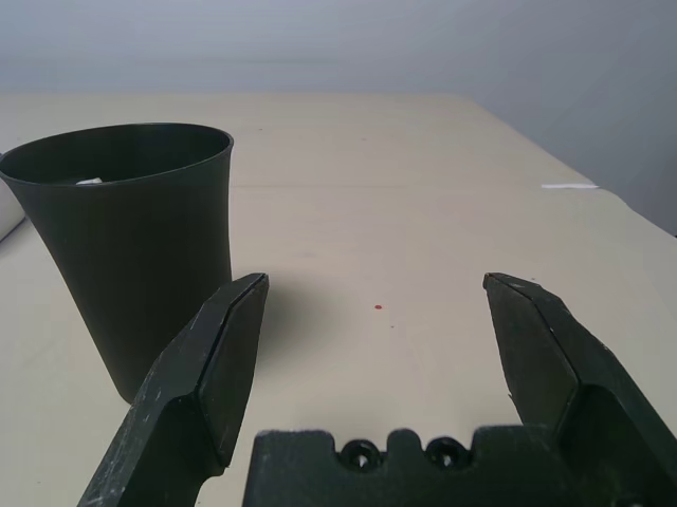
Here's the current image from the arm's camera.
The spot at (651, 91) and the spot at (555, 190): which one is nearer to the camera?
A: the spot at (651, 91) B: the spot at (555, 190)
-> B
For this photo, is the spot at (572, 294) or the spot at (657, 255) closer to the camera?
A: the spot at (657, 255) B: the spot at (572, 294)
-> B
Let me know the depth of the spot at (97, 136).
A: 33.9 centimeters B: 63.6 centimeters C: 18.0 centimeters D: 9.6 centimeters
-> C
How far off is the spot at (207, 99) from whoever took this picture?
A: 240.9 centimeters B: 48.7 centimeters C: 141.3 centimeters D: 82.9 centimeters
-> D
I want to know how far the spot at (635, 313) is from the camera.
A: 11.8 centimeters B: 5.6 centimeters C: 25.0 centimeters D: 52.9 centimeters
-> C
